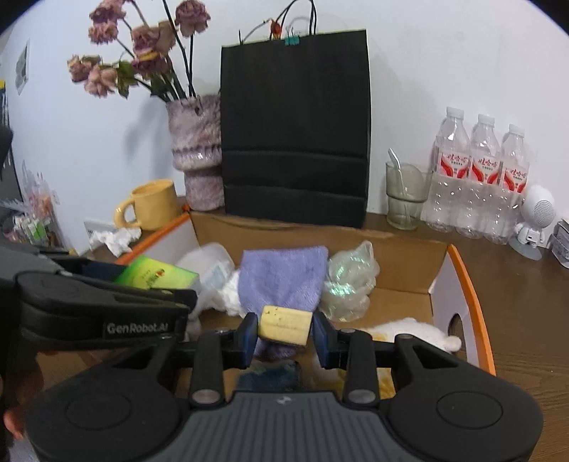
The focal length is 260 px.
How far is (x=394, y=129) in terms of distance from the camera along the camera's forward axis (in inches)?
16.48

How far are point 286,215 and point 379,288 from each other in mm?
222

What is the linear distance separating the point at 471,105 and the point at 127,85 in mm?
652

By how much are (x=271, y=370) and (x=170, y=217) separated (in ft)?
1.332

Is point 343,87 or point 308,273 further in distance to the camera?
point 343,87

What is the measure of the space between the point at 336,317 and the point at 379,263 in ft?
0.269

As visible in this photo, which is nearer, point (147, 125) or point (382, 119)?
point (382, 119)

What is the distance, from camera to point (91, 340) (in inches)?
3.00

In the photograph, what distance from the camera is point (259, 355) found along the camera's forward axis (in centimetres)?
19.9

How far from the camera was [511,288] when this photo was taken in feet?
0.918

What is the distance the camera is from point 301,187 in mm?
424

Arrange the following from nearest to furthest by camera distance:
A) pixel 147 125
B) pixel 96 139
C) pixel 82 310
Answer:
pixel 82 310, pixel 147 125, pixel 96 139

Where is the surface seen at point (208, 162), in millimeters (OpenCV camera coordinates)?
(-148, -181, 475)

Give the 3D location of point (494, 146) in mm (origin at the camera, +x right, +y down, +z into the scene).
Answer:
(360, -190, 320)

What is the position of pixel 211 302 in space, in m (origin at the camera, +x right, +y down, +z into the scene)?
(-0.076, 0.047, 0.263)

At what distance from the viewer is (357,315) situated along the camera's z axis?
0.251m

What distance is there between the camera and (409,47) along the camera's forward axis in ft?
1.046

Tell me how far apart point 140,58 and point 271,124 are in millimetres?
261

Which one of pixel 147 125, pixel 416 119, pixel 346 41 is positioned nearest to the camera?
pixel 346 41

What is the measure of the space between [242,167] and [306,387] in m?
0.378

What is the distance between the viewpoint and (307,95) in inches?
13.59

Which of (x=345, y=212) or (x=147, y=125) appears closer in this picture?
(x=345, y=212)

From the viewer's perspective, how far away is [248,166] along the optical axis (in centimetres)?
43.8
